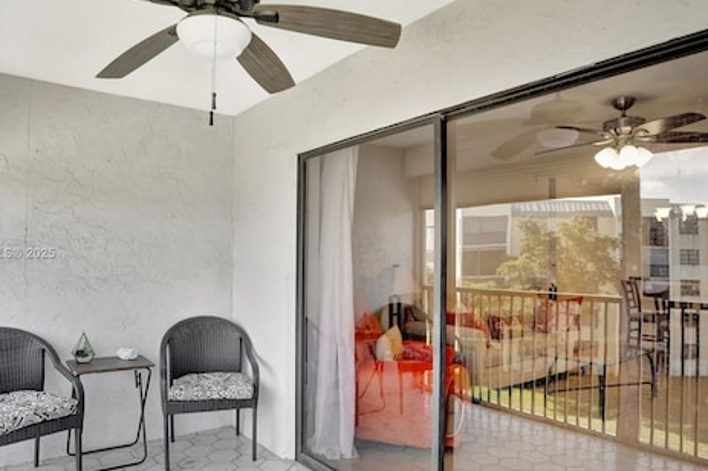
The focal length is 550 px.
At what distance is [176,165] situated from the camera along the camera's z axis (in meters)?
4.22

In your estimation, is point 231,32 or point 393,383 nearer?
point 231,32

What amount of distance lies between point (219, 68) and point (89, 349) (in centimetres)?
201

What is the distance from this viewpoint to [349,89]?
319 cm

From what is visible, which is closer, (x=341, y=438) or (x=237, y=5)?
(x=237, y=5)

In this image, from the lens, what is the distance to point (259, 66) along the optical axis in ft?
7.49

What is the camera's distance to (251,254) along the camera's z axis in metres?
4.17

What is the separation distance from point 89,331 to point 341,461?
1.97 meters

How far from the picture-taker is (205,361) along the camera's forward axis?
3.96 meters

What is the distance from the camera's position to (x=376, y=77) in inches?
118

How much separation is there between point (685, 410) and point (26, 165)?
3844 mm

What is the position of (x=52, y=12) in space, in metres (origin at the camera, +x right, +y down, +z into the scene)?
(-1.45, -1.07, 2.67)

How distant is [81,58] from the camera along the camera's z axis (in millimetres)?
3253

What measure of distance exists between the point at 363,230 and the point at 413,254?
1.59 feet

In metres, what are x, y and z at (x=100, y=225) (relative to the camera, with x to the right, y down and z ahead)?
(-1.80, -0.07, 3.88)

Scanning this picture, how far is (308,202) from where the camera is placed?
3.64m

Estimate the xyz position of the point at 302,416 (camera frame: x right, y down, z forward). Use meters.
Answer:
(-0.34, 1.20, 3.60)

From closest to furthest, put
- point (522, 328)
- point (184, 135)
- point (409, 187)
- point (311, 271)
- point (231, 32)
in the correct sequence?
point (231, 32)
point (522, 328)
point (409, 187)
point (311, 271)
point (184, 135)

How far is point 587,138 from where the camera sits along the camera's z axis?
2.05 meters

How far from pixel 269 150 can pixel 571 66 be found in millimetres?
2379

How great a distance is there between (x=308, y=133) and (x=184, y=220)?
134 centimetres

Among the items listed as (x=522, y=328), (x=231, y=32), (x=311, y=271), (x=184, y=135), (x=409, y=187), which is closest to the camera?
(x=231, y=32)
